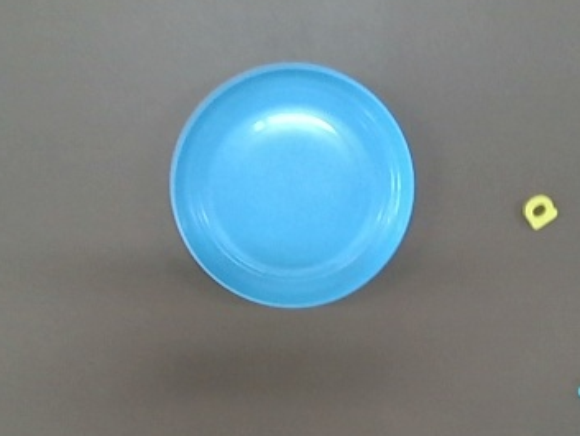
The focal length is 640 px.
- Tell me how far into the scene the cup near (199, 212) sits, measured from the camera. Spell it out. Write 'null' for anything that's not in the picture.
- null
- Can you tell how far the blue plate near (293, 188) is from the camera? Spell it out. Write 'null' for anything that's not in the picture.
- twenty-one inches
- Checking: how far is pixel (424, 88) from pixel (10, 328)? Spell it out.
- sixteen inches
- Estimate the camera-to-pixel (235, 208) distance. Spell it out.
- twenty-one inches
